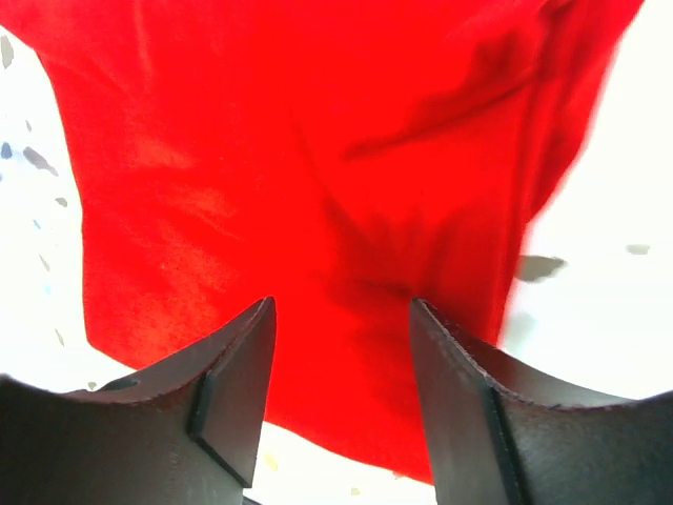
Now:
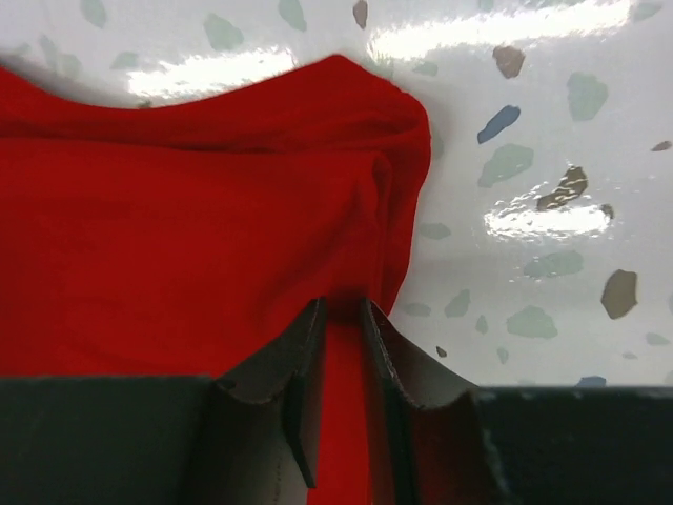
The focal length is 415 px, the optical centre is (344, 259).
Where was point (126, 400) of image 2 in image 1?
on the gripper
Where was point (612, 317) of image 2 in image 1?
out of view
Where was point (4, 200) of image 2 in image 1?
out of view
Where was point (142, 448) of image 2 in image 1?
on the gripper
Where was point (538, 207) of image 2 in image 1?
out of view
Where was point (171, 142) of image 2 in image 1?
out of view
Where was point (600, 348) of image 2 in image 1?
out of view
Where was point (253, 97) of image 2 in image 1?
out of view
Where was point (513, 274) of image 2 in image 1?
out of view
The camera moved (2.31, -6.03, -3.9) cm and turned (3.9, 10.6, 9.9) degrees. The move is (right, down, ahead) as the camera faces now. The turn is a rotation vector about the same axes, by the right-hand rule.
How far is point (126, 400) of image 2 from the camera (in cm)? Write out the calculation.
Match in image 1: it moves with the camera, so can't triangulate
Estimated depth ≈ 3.3 cm
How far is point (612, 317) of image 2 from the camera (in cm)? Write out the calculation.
Match in image 1: out of view, so can't triangulate
Estimated depth ≈ 16.0 cm
